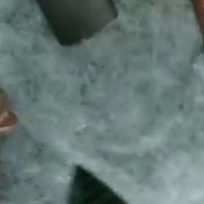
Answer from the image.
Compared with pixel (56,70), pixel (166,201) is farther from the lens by 22 millimeters.
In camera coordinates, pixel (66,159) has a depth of 128 millimeters.
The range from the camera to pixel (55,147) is 126 millimeters.
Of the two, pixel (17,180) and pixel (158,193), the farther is pixel (158,193).
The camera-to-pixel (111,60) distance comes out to 126 millimeters.
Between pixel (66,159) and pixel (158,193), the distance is 32 millimeters.
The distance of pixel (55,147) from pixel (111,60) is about 28 millimeters.
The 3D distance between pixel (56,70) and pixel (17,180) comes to 32 millimeters.
